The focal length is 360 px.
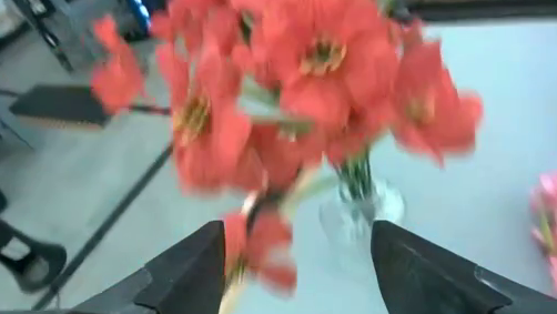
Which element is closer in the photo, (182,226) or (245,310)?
(245,310)

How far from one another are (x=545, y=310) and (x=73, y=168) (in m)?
2.699

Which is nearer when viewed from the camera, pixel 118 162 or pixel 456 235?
pixel 456 235

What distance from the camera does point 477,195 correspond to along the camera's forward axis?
0.367m

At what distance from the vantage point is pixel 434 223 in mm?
360

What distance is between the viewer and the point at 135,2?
308.9 centimetres

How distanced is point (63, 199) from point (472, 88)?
91.87 inches

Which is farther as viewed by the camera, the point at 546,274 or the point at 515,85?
the point at 515,85

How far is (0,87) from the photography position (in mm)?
3734

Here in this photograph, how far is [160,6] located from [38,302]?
8.329 feet

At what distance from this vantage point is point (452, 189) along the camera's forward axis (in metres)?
0.382

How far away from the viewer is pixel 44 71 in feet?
11.900

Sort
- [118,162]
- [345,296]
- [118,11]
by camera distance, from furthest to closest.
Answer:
[118,11] > [118,162] > [345,296]

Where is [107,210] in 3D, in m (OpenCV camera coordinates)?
(-0.961, 0.298, 1.962)

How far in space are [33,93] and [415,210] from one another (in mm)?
3900

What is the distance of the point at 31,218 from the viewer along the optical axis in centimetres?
212.1

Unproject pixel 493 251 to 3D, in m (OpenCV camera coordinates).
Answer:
(0.193, 0.085, 0.324)

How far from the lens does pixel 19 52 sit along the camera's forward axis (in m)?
4.359

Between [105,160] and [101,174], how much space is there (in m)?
0.130

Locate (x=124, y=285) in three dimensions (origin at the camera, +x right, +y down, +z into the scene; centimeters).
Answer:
(-2.9, 2.4, 6.5)

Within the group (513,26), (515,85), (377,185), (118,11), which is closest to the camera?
(377,185)

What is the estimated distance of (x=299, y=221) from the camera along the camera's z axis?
16.14 inches

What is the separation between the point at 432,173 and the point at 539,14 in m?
0.328
